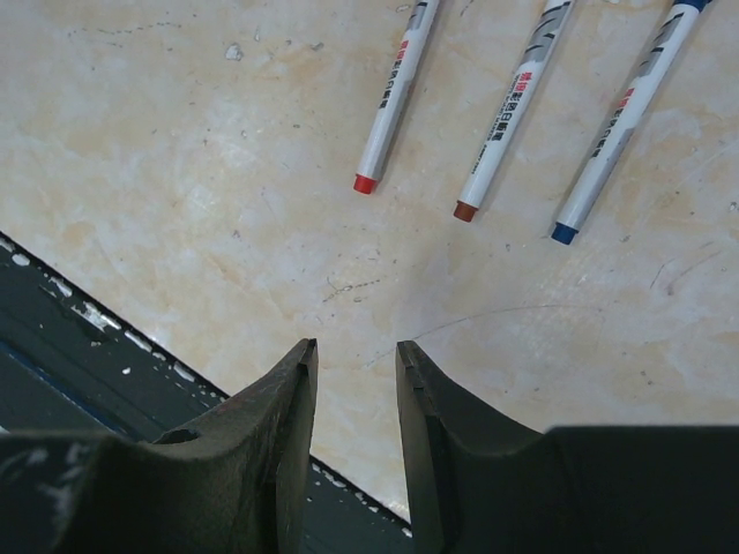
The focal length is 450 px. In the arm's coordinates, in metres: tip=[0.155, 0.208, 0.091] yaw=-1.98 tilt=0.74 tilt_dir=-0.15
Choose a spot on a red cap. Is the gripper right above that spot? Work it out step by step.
Red cap: at (365, 185)
Where the gripper would land: (396, 295)
Gap right in the image ≈ -0.015 m
Gap up in the image ≈ 0.054 m
Image right, in the arm's axes = (cos(yaw), sin(yaw)) = (cos(-1.98), sin(-1.98)) = (-0.398, -0.917)
Image up, in the arm's axes = (-sin(yaw), cos(yaw)) = (0.917, -0.398)
Move = gap right × image right + gap up × image up = -0.015 × (-0.398, -0.917) + 0.054 × (0.917, -0.398) = (0.055, -0.008) m
Goal = tip + move = (0.155, 0.208) + (0.055, -0.008) = (0.210, 0.200) m
Distance to move = √(0.055² + (-0.008)²) = 0.056 m
Lined up (within 0.02 m)? 0.056 ≥ 0.02, so no
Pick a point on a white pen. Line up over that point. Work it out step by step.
White pen: at (676, 29)
Where the gripper would land: (396, 295)
Gap right in the image ≈ 0.109 m
Gap up in the image ≈ 0.114 m
Image right, in the arm's axes = (cos(yaw), sin(yaw)) = (cos(-1.98), sin(-1.98)) = (-0.398, -0.917)
Image up, in the arm's axes = (-sin(yaw), cos(yaw)) = (0.917, -0.398)
Move = gap right × image right + gap up × image up = 0.109 × (-0.398, -0.917) + 0.114 × (0.917, -0.398) = (0.061, -0.145) m
Goal = tip + move = (0.155, 0.208) + (0.061, -0.145) = (0.216, 0.063) m
Distance to move = √(0.061² + (-0.145)²) = 0.157 m
Lined up already (within 0.02 m)? 0.157 ≥ 0.02, so no
